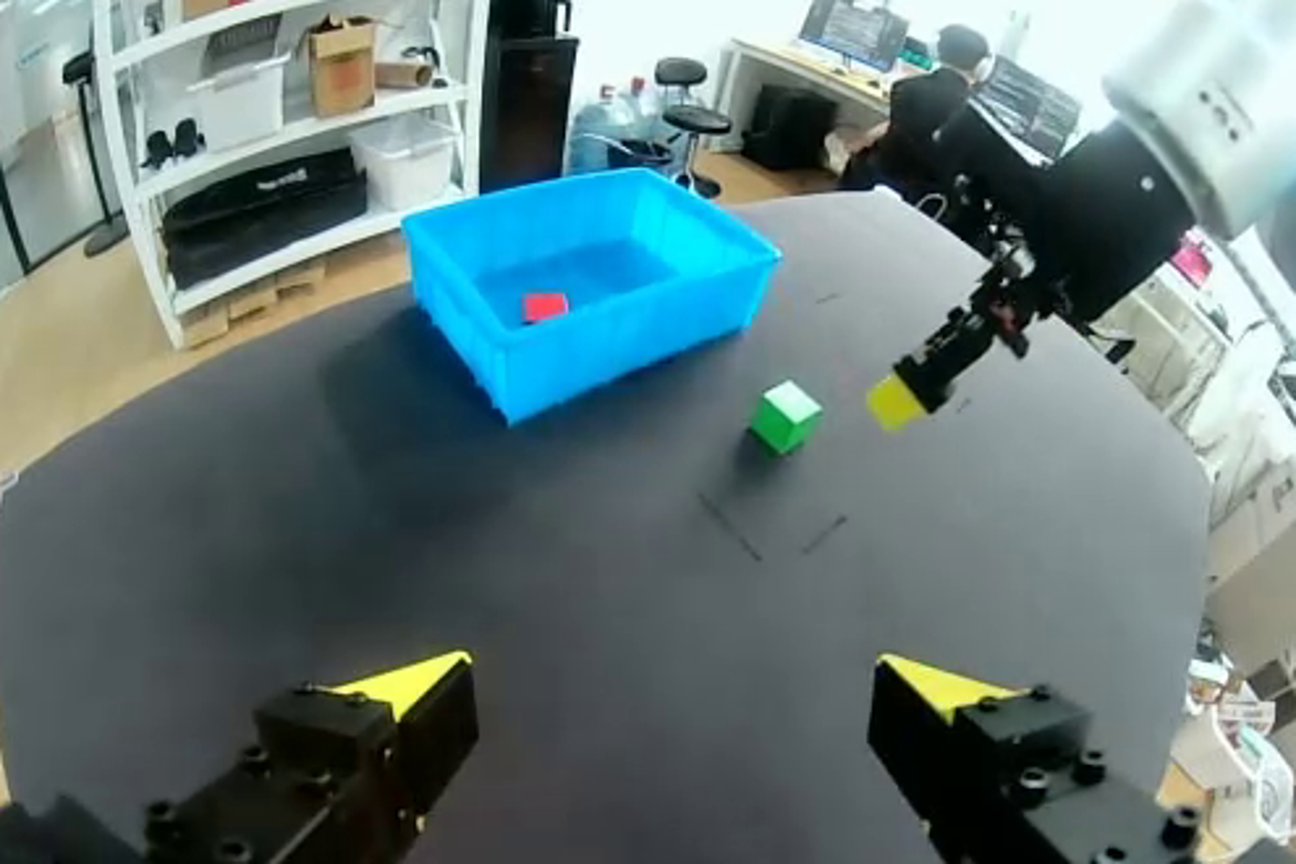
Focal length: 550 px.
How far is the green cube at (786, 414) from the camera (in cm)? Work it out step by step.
True size: about 4.4 cm
Opposite edges: (759, 442), (807, 394)
Size in pixels = sqrt((807 - 759)^2 + (442 - 394)^2) = 68 px
Depth = focal length * true size / size in pixels = 550 * 4.4 / 68 = 35.6 cm
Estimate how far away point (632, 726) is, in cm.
22.7
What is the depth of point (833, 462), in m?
0.355
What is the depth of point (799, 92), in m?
2.370
